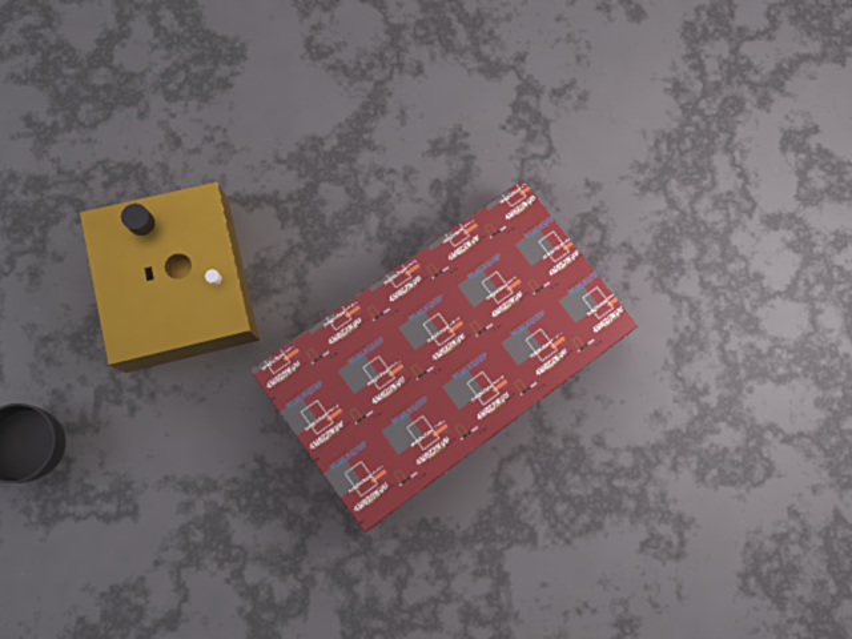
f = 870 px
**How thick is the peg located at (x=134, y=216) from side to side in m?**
0.019 m

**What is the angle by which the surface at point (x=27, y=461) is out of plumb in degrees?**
90 degrees

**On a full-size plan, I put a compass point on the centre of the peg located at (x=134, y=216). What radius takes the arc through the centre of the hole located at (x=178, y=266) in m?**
0.043 m

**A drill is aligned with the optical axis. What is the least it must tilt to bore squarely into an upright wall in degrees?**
78 degrees

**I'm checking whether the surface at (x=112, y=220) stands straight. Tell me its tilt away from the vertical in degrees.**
90 degrees

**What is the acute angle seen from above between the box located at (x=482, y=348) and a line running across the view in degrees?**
36 degrees

